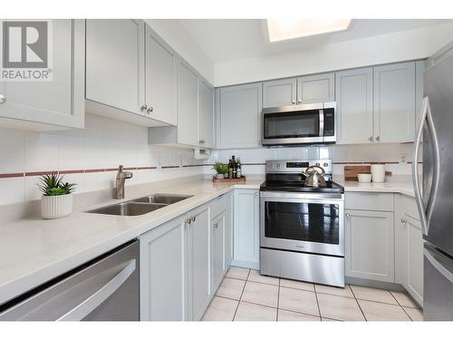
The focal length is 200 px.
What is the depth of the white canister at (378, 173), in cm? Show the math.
Edge pixels: (377, 164), (377, 183)
Physical size ≈ 20.4 cm
Size in pixels = 183 - 164 = 19 px
Distance from the camera = focal length * physical size / size in pixels = 200 * 20.4 / 19 = 214.7 cm
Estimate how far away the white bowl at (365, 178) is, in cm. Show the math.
Edge pixels: (357, 178), (371, 178)
Physical size ≈ 15.2 cm
Size in pixels = 371 - 357 = 14 px
Distance from the camera = focal length * physical size / size in pixels = 200 * 15.2 / 14 = 217.1 cm
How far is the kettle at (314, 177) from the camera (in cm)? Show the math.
Edge pixels: (303, 173), (325, 173)
Physical size ≈ 22.1 cm
Size in pixels = 325 - 303 = 22 px
Distance from the camera = focal length * physical size / size in pixels = 200 * 22.1 / 22 = 200.9 cm
